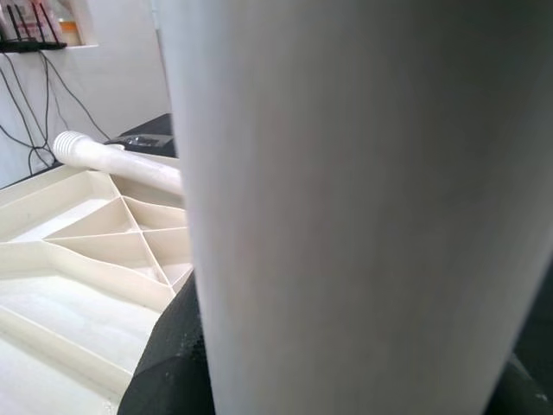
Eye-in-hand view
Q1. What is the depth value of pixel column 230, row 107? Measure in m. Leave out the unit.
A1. 0.050

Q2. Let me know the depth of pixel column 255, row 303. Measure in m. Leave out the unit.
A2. 0.059

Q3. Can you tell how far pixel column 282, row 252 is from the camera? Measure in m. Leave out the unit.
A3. 0.053

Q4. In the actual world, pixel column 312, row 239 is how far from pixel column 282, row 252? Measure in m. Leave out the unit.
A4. 0.005

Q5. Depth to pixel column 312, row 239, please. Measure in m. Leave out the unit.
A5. 0.052

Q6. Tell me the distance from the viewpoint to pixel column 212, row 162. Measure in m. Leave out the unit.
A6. 0.055

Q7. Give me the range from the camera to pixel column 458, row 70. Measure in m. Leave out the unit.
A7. 0.042

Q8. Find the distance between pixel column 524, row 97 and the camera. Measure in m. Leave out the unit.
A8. 0.043

